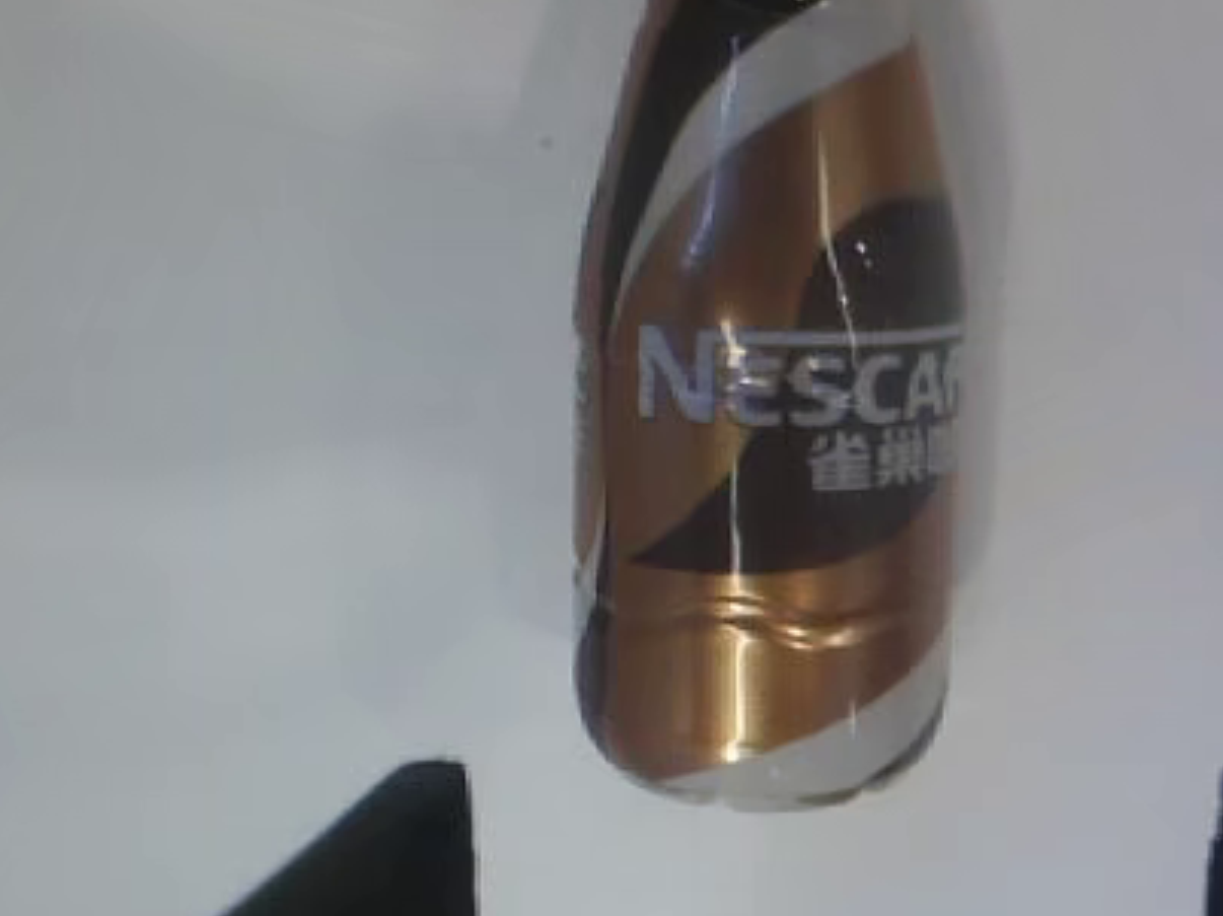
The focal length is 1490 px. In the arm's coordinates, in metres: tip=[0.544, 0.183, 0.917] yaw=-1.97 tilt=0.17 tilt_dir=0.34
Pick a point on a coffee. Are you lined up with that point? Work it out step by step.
Coffee: at (774, 339)
Spot straight below the gripper: (910, 547)
Offset right in the picture ≈ -0.018 m
Offset up in the picture ≈ 0.029 m
Picture right, in the arm's axes = (cos(yaw), sin(yaw)) = (cos(-1.97), sin(-1.97)) = (-0.389, -0.921)
Picture up, in the arm's axes = (-sin(yaw), cos(yaw)) = (0.921, -0.389)
Move = offset right * picture right + offset up * picture up = -0.018 * (-0.389, -0.921) + 0.029 * (0.921, -0.389) = (0.034, 0.005) m
Target = tip + move = (0.544, 0.183) + (0.034, 0.005) = (0.578, 0.188) m
Length of the move = sqrt(0.034^2 + 0.005^2) = 0.034 m
Lined up (within 0.02 m)? 0.034 >= 0.02, so no
